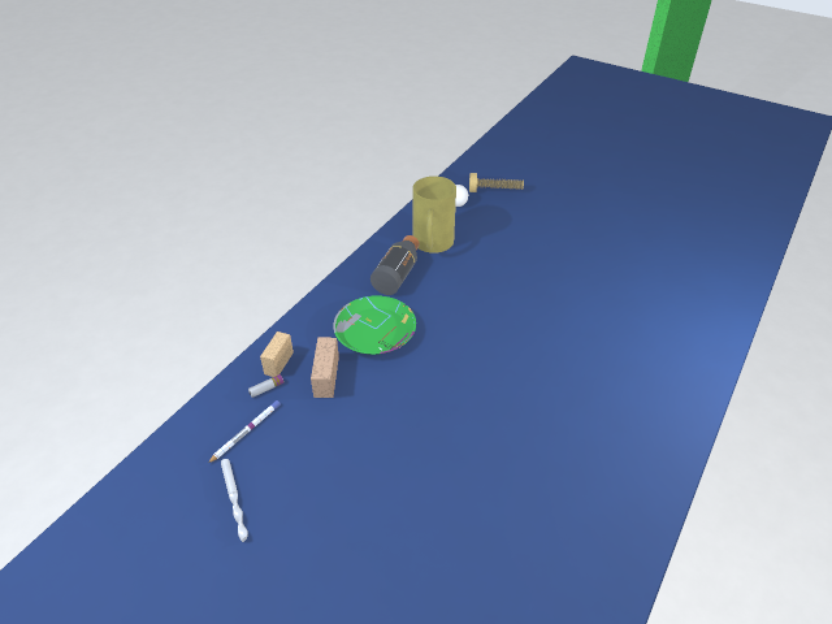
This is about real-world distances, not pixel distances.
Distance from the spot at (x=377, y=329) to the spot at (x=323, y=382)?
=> Around 15.6 cm
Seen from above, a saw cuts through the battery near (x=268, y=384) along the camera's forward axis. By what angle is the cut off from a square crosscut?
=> Around 34 deg
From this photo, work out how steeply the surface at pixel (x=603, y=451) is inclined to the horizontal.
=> Around 0 deg
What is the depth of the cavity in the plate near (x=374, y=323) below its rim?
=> Around 1.4 cm
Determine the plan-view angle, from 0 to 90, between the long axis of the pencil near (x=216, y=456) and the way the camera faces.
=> Around 38 deg
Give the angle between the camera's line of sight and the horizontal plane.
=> Around 44 deg
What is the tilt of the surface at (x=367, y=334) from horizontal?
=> Around 0 deg
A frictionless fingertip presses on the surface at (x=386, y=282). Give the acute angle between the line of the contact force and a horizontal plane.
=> Around 1 deg
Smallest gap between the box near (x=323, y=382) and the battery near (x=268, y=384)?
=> Around 4.7 cm
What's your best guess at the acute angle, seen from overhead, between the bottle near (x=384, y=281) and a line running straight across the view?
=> Around 68 deg
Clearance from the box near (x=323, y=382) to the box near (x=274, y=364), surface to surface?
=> Around 4.3 cm
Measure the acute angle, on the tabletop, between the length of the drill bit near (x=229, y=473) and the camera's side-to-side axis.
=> Around 67 deg
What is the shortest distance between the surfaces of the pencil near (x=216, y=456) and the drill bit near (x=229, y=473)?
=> Around 0.9 cm
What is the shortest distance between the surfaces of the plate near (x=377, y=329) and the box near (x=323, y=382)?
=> Around 1.1 cm
